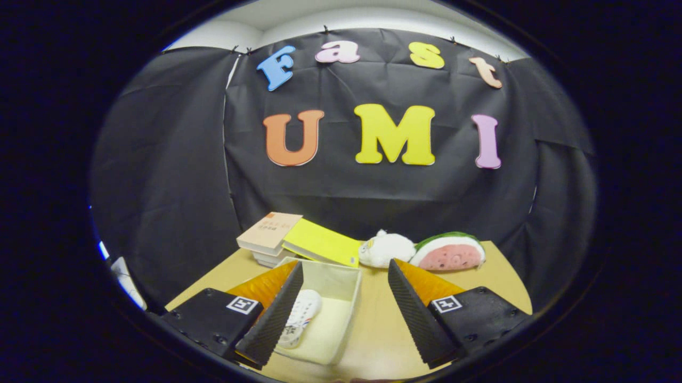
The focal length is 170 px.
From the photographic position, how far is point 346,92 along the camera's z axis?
2.143 feet

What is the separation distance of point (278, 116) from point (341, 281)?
2.753 ft

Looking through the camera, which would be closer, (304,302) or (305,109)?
(304,302)

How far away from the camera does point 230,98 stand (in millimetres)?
658

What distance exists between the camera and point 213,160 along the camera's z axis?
2.328 feet

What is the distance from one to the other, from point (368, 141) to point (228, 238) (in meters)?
0.98

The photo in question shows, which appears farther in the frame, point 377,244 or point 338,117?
point 338,117

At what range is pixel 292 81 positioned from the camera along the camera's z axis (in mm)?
660

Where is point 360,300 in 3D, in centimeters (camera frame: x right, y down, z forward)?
(4.1, 33.3, 38.6)

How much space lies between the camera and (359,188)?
2.486 feet

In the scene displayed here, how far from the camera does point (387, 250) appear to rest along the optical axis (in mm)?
512

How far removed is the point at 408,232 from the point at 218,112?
128.7 cm

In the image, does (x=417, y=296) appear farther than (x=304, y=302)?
No

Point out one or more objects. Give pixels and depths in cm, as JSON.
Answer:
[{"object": "storage box", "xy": [341, 298], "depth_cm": 38.5}, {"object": "shoe", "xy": [301, 316], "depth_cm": 29.1}]

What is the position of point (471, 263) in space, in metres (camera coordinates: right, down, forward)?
(0.443, 0.274, 0.436)

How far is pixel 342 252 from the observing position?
54.9 centimetres

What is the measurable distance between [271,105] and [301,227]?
71.6 cm

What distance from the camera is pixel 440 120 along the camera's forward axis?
0.62 m
